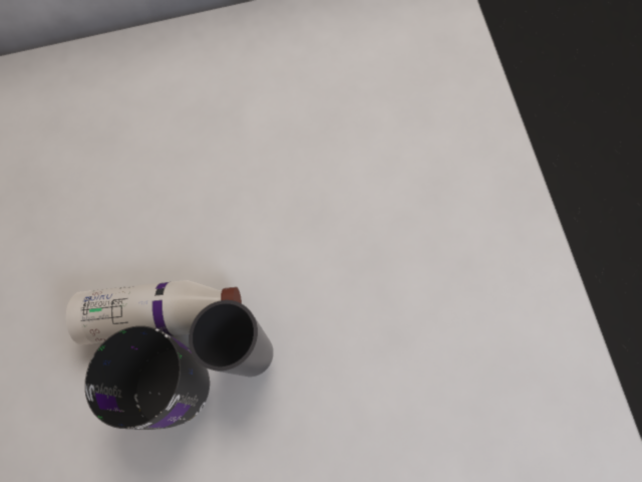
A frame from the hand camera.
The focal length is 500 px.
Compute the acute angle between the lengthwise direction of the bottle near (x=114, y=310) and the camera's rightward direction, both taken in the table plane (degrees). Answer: About 4 deg.
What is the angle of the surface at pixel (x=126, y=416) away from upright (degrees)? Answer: About 3 deg.
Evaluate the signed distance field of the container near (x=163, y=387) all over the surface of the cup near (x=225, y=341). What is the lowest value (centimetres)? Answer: About 1.3 cm.
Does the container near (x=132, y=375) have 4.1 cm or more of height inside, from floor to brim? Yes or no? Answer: Yes.
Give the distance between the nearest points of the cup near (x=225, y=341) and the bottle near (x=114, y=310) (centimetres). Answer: About 0.9 cm.
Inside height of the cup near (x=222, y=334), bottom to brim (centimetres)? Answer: About 9.2 cm.
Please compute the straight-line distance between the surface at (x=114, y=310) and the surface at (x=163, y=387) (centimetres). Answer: About 9.0 cm.
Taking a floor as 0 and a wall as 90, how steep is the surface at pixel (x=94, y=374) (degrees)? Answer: About 90 deg.
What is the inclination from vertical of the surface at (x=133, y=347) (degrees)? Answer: About 3 deg.
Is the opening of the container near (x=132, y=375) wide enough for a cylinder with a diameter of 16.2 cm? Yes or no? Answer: No.
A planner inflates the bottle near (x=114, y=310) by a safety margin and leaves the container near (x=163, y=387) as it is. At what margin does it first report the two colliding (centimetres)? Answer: About 0.6 cm.
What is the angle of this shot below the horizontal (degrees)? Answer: About 66 deg.
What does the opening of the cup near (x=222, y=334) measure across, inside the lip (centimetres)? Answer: About 5.3 cm.
